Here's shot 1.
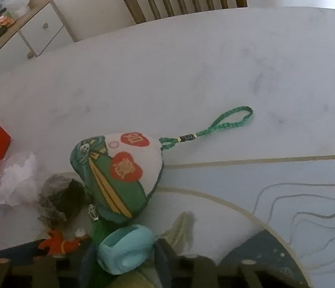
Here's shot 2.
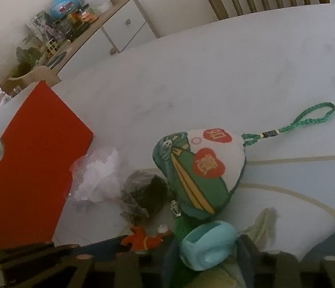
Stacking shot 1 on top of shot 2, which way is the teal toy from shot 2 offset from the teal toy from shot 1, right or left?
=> right
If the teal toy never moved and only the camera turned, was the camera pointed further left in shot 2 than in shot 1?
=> yes
